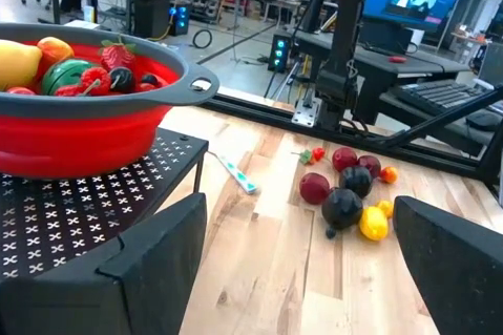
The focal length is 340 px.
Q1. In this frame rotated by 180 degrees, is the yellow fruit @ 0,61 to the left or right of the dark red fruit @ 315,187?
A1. right

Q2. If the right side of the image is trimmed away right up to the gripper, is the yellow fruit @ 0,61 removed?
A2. no

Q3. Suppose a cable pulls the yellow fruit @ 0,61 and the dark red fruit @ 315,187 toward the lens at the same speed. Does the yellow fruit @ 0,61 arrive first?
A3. yes

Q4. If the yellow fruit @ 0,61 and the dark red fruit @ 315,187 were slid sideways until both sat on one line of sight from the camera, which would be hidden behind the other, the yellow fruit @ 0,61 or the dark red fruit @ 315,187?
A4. the dark red fruit

